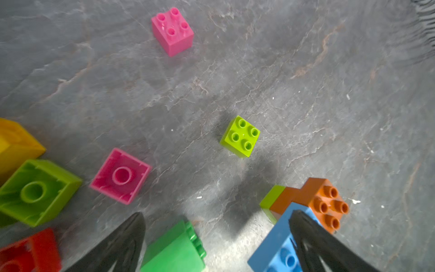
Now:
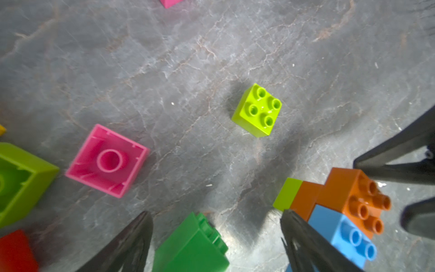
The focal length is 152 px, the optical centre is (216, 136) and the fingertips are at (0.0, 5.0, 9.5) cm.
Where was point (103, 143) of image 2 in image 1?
[117, 162]
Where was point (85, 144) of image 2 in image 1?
[105, 163]
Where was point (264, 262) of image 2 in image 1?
[246, 268]
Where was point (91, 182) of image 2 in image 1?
[107, 192]
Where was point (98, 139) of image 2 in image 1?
[114, 159]
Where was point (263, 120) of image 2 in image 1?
[243, 145]
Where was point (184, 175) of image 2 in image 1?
[179, 188]
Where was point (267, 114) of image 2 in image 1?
[246, 140]
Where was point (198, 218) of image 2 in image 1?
[186, 226]
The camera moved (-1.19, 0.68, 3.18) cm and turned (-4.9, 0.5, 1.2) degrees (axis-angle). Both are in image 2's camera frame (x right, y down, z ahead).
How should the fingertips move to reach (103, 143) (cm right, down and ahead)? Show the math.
Same point in image 1: (117, 162)
Lens distortion: small
Corrected for the turn = (117, 162) rotated by (4.9, -0.5, -1.2) degrees = (117, 151)
Disparity in x = 117 - 103 = 14 px
Pixels from centre = 117 - 216 = -99 px
Depth = (focal length * move right - pixels from centre * move ahead) / disparity = (152 * (-1.19) - (-99) * 3.18) / 14 = (-180.88 - (-314.82)) / 14 = 133.94 / 14 = 9.6 cm
Right of the camera = (x - centre x) * depth / focal length = (103 - 216) * 9.6 / 152 = -7.1 cm
Down from the camera = (y - centre y) * depth / focal length = (143 - 136) * 9.6 / 152 = 0.4 cm
From the fingertips = (right, down, depth) - fingertips = (-7.1, 0.4, 9.6) - (0.0, 5.0, 9.5) = (-7.1, -4.6, 0.1) cm
Between the fingers? no
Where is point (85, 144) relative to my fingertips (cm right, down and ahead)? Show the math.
Same point in image 1: (105, 163)
Lens distortion: small
Corrected for the turn = (105, 163) rotated by (4.9, -0.5, -1.2) degrees = (105, 152)
Disparity in x = 105 - 85 = 20 px
Pixels from centre = 105 - 216 = -111 px
Depth = (focal length * move right - pixels from centre * move ahead) / disparity = (152 * (-1.19) - (-111) * 3.18) / 20 = (-180.88 - (-352.98)) / 20 = 172.1 / 20 = 8.6 cm
Right of the camera = (x - centre x) * depth / focal length = (85 - 216) * 8.6 / 152 = -7.4 cm
Down from the camera = (y - centre y) * depth / focal length = (144 - 136) * 8.6 / 152 = 0.5 cm
From the fingertips = (right, down, depth) - fingertips = (-7.4, 0.5, 8.6) - (0.0, 5.0, 9.5) = (-7.4, -4.5, -0.9) cm
Between the fingers? no
